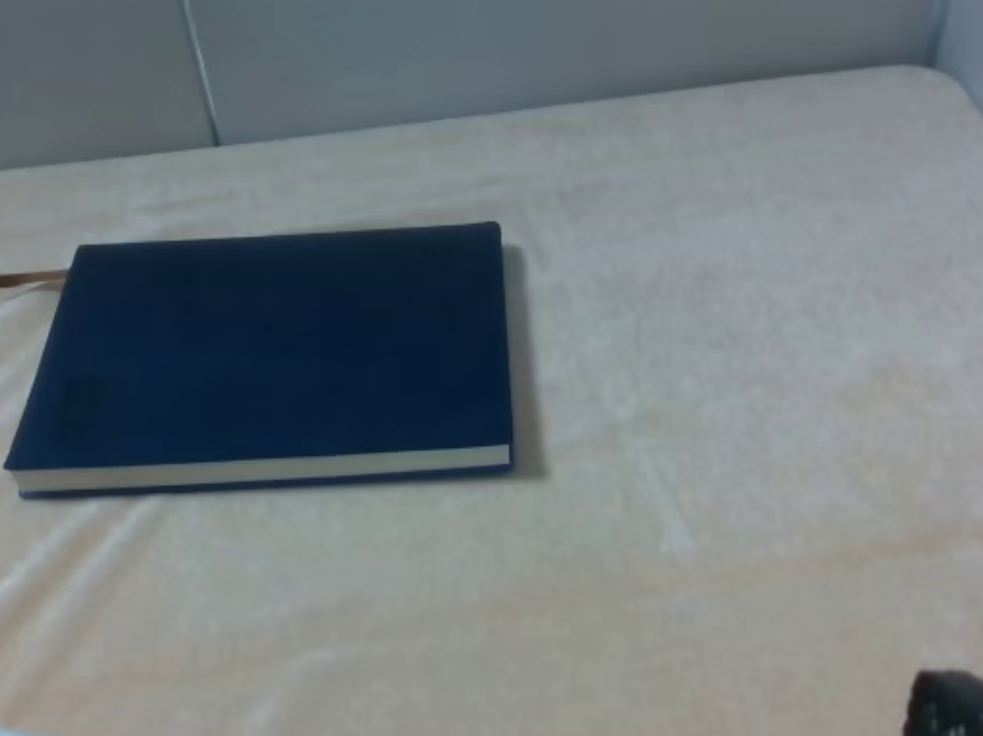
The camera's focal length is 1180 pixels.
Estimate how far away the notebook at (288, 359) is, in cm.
52.4
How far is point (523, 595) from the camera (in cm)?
44.4
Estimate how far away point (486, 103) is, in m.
0.681
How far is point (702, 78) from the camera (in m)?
0.680
